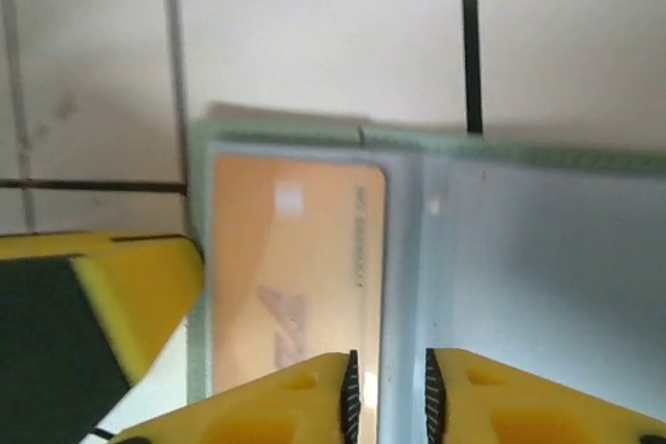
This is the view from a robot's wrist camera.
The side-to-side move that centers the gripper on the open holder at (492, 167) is 2.3 cm right.
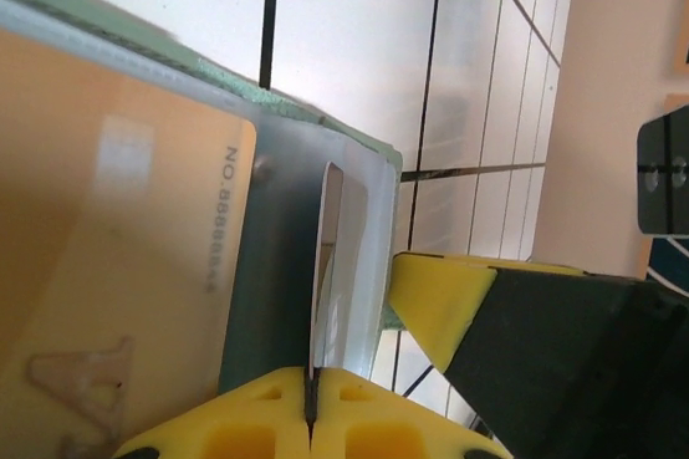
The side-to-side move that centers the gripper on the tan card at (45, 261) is 3.3 cm left.
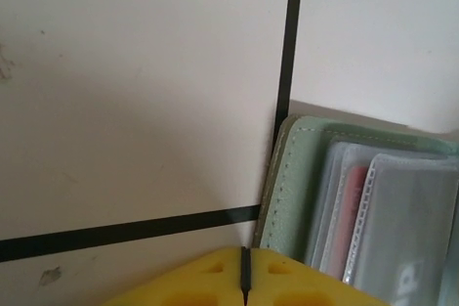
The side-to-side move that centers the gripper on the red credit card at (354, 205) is 2.8 cm right.
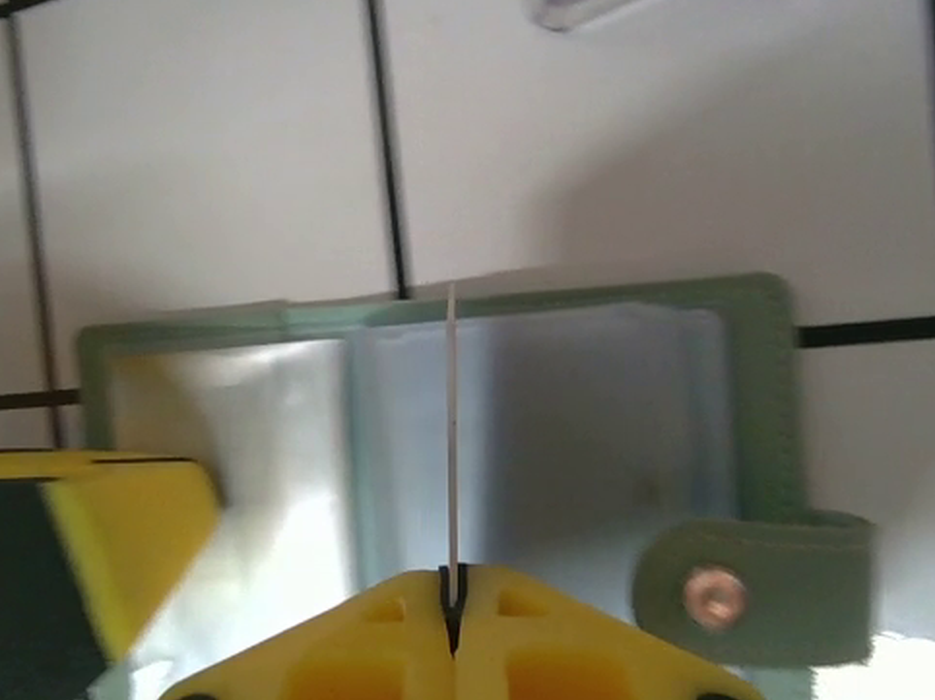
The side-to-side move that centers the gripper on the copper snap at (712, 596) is 4.5 cm right.
